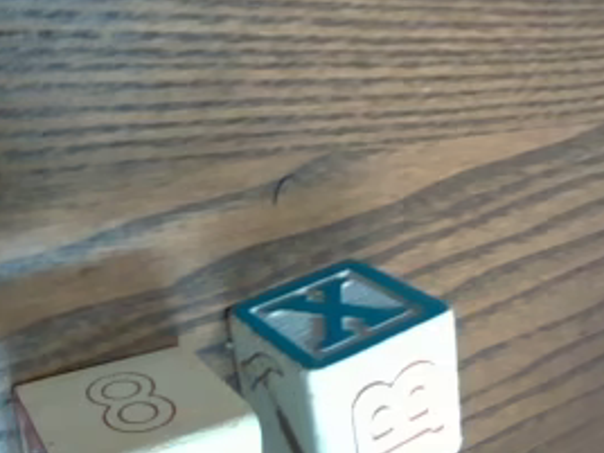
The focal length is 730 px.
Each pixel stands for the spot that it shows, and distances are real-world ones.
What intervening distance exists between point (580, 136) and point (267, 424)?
0.335 ft

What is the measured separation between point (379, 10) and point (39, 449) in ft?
0.315

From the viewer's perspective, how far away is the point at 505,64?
0.158 m

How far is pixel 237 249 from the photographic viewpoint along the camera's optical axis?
0.439ft

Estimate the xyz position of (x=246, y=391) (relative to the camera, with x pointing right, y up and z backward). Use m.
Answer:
(-0.011, -0.031, -0.137)

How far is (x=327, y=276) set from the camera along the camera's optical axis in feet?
0.465

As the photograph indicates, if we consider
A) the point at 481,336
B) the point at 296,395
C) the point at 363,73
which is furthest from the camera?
the point at 481,336

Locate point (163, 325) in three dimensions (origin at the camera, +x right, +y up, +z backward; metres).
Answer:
(-0.025, -0.018, -0.130)

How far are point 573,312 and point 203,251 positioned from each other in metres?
0.110

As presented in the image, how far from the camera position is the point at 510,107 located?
16.2 cm

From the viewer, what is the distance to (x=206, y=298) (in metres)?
0.133

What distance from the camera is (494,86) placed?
0.158 meters

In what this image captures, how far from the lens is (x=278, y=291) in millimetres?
138

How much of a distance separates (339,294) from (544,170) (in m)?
0.068

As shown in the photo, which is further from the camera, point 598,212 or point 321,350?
point 598,212

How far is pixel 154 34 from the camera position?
0.116 metres

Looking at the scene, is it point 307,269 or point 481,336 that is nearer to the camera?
point 307,269

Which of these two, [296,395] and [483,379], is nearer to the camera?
[296,395]

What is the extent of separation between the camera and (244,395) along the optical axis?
139 millimetres

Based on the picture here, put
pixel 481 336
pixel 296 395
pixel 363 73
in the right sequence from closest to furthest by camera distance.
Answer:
pixel 296 395 → pixel 363 73 → pixel 481 336

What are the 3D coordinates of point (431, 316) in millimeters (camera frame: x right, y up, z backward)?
(22, -15, -124)

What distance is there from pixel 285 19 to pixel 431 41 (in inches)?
1.33

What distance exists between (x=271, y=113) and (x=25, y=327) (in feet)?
0.182
